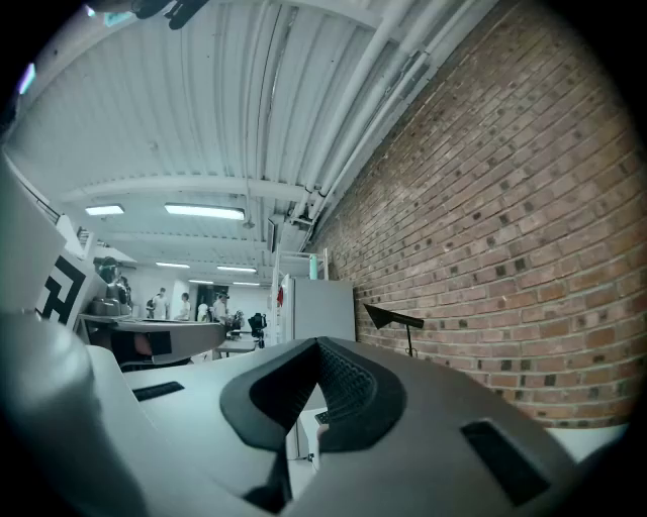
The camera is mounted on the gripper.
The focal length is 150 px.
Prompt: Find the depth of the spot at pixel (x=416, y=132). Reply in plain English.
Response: The depth at the spot at pixel (x=416, y=132) is 0.72 m.

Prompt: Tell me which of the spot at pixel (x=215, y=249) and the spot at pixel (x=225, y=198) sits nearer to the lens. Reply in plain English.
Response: Of the spot at pixel (x=215, y=249) and the spot at pixel (x=225, y=198), the lower depth value goes to the spot at pixel (x=225, y=198).

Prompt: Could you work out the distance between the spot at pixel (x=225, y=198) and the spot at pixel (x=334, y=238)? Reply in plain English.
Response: A string stretched from the spot at pixel (x=225, y=198) to the spot at pixel (x=334, y=238) would measure 1.77 m.

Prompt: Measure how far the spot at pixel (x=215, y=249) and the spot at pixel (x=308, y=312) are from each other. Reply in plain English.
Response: The segment joining the spot at pixel (x=215, y=249) and the spot at pixel (x=308, y=312) has a length of 3.56 m.

